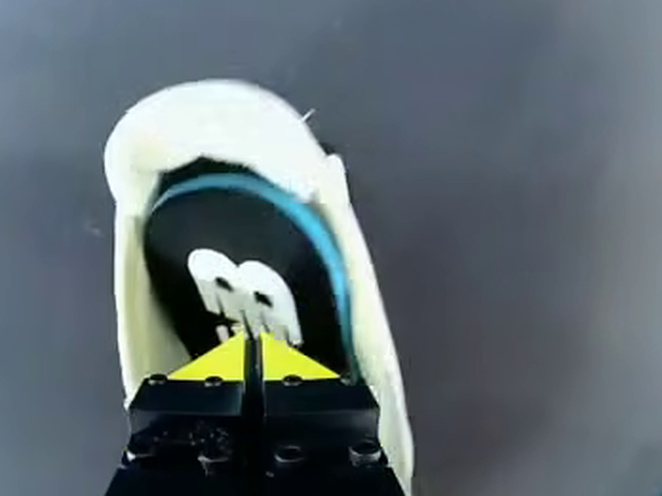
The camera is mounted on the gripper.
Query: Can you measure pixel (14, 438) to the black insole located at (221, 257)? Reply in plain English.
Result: Roughly 21.4 cm in a straight line.
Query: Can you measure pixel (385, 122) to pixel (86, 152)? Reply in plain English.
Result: Roughly 15.8 cm in a straight line.
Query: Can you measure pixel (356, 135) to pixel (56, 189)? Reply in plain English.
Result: Roughly 16.2 cm in a straight line.
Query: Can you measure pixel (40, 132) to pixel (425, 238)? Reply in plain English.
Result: Roughly 21.6 cm in a straight line.
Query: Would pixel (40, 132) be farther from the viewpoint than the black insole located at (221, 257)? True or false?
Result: true
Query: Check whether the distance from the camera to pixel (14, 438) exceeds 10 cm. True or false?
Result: true
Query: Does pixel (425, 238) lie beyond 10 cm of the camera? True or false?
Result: true
